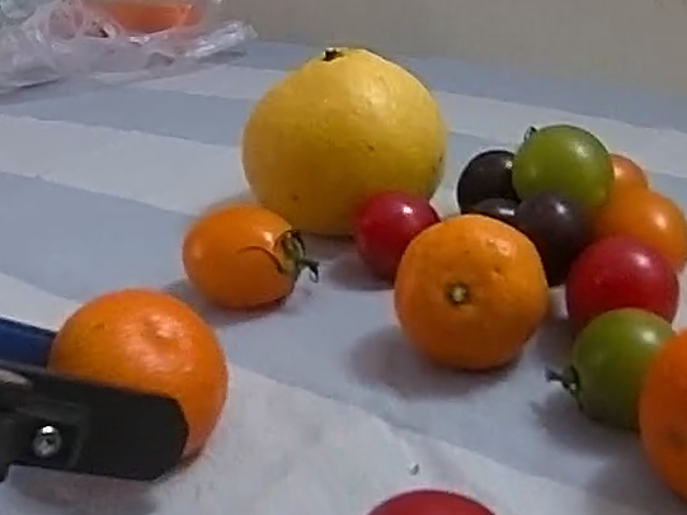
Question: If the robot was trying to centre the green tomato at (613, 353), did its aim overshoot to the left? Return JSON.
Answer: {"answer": "yes"}

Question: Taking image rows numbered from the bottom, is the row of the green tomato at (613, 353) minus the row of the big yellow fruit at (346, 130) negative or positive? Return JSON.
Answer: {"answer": "negative"}

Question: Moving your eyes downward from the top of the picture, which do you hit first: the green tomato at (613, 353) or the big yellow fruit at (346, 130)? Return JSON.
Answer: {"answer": "the big yellow fruit"}

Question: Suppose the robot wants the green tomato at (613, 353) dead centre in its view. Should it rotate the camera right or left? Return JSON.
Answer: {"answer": "right"}

